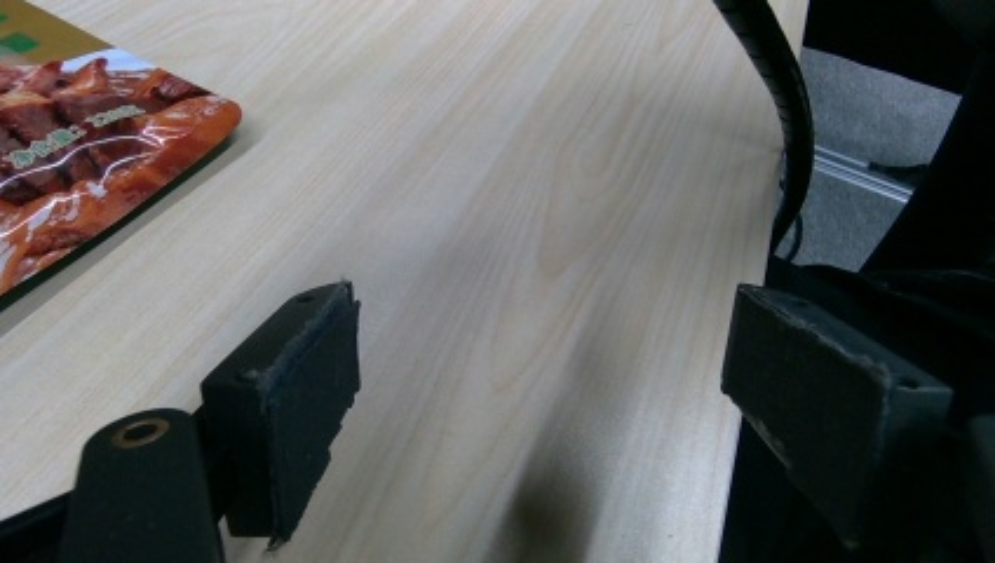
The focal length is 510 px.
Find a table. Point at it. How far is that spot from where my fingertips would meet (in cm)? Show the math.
Where the fingertips would meet: pixel (541, 315), depth ~ 11.4 cm
Table: pixel (529, 177), depth ~ 19.3 cm
Forward = object depth - fingertip depth = 19.3 - 11.4 = 7.9 cm
Right of the fingertips ~ 0.2 cm
Down from the fingertips ~ -4.7 cm
Distance = sqrt(forward**2 + right**2 + down**2) = sqrt(7.9**2 + 0.2**2 + (-4.7)**2) = 9.2 cm
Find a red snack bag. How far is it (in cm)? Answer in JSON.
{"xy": [83, 165], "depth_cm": 16.2}
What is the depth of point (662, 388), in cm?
15.2
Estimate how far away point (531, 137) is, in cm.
20.5
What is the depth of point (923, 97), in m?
1.34
